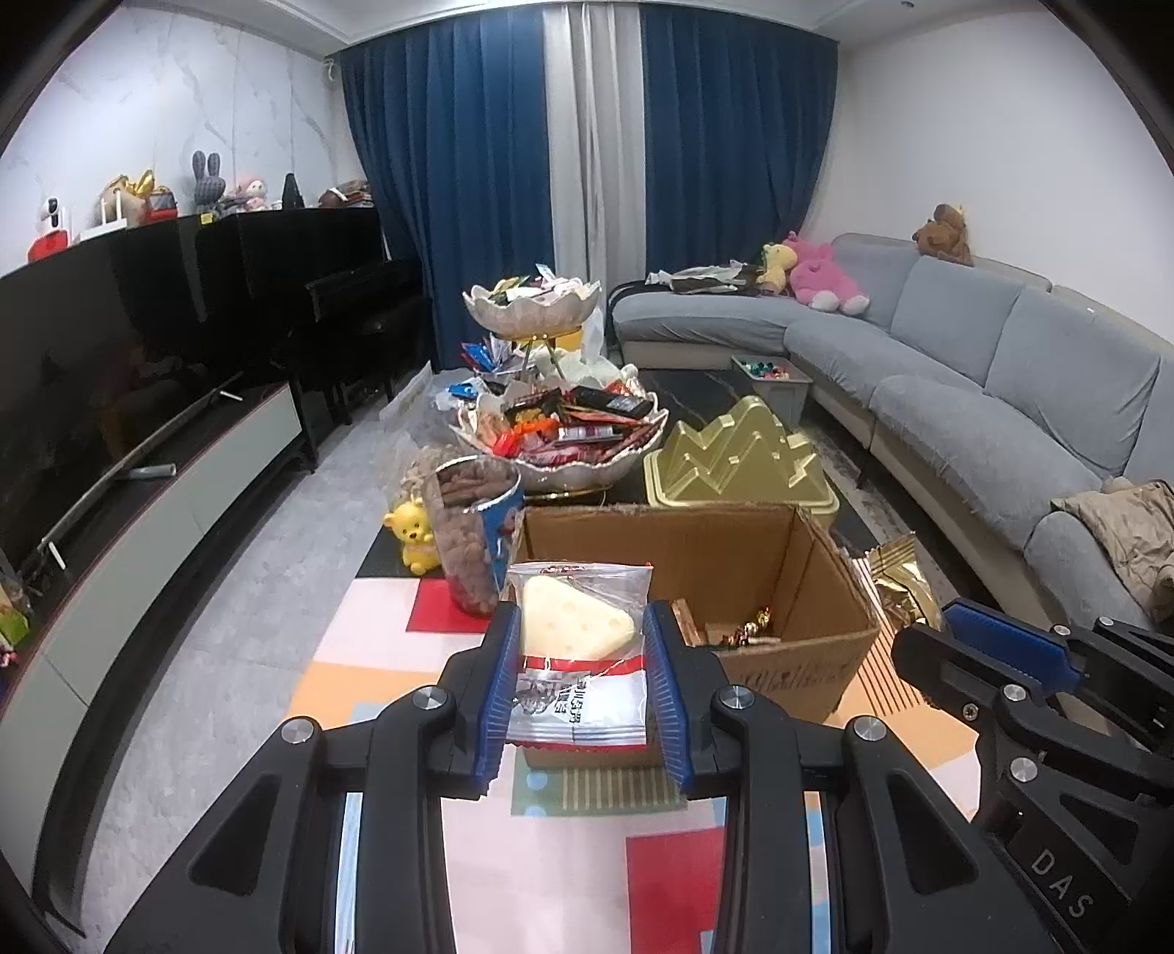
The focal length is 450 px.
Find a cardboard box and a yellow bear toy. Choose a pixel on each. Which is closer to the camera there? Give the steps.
Cardboard box: pixel (731, 561), depth ≈ 37.5 cm
Yellow bear toy: pixel (405, 521), depth ≈ 48.9 cm
Depths: 37.5 < 48.9
Answer: cardboard box
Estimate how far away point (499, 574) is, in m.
0.43
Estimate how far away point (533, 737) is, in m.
0.10
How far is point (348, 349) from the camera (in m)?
1.79
